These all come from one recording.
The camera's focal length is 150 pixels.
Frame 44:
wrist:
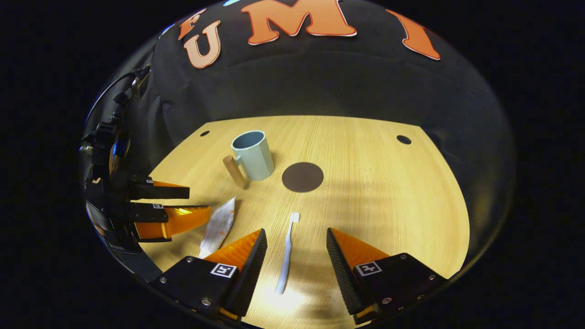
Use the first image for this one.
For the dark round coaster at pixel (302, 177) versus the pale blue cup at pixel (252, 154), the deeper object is the dark round coaster.
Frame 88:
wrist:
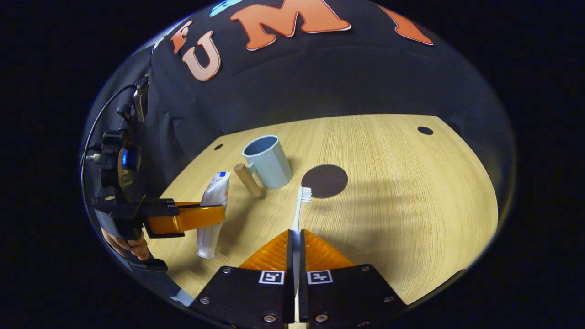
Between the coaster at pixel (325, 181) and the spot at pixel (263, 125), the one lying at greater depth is the spot at pixel (263, 125).
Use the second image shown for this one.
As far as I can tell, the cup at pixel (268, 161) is twenty-six centimetres from the camera.
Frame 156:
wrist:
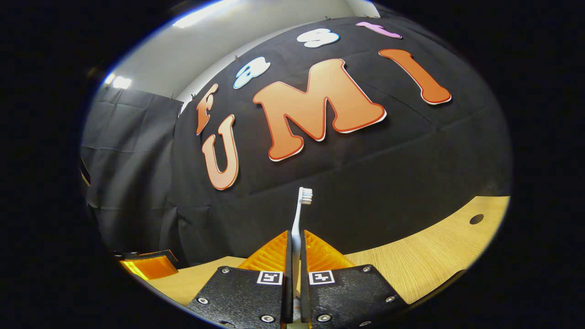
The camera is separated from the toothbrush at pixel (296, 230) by thirteen centimetres.
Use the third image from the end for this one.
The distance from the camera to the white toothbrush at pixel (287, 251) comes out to twenty centimetres.
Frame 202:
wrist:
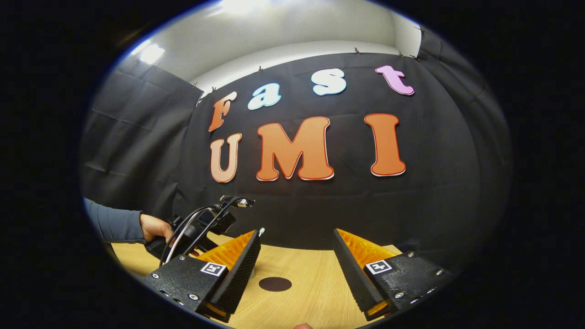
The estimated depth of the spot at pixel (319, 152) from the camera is fifty-nine centimetres.
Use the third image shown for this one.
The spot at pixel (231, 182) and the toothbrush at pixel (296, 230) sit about forty-seven centimetres from each other.
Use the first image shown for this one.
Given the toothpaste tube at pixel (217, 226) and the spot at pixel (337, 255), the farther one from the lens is the toothpaste tube at pixel (217, 226).
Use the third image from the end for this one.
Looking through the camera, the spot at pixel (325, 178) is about twenty-nine centimetres away.
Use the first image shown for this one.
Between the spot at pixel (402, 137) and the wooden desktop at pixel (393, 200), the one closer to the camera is the wooden desktop at pixel (393, 200).
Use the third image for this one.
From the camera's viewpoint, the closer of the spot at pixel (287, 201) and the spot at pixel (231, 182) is the spot at pixel (287, 201).
